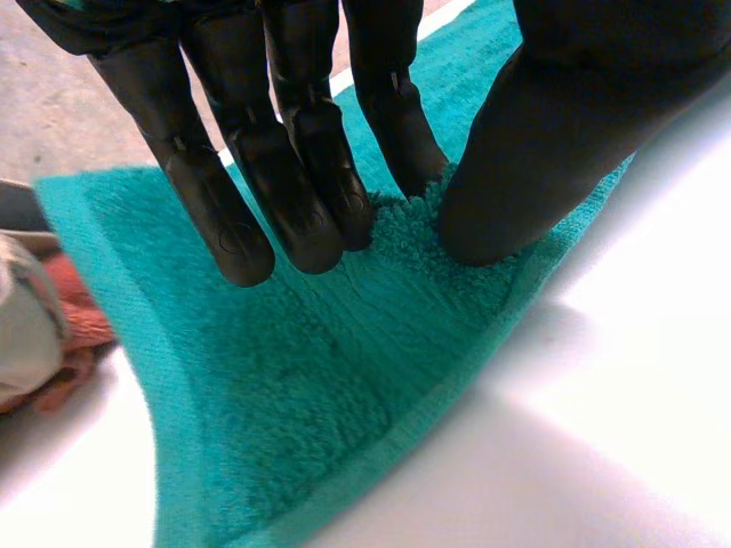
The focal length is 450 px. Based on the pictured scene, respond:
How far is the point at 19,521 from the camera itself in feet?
0.479

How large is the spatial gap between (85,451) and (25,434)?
0.161 feet

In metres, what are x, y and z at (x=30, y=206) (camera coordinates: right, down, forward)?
(-0.160, -0.034, 0.212)

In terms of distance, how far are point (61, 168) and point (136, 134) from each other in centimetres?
9.3

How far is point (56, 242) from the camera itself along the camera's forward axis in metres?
0.208

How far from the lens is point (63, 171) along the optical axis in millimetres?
513

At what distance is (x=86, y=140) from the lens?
52.0 cm

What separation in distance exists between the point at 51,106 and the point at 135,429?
49.6 cm

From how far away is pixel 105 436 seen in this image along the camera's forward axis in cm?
16.2

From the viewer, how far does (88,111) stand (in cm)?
51.5

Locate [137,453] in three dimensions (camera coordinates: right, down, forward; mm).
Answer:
(-76, 58, 147)

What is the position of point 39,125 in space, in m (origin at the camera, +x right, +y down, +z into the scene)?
(-0.362, -0.170, 0.492)

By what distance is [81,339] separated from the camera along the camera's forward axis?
204mm

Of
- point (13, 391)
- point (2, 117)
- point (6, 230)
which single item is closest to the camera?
point (13, 391)

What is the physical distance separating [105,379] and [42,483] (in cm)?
4.9

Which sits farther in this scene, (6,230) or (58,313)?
(6,230)

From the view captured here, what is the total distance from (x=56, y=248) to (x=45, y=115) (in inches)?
15.40

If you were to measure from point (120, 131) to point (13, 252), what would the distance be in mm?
467

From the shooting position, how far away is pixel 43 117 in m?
0.493

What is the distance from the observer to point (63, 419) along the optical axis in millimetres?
184

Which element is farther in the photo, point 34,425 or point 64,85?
point 64,85

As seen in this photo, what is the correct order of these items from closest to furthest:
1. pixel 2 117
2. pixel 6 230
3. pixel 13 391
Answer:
pixel 13 391, pixel 6 230, pixel 2 117
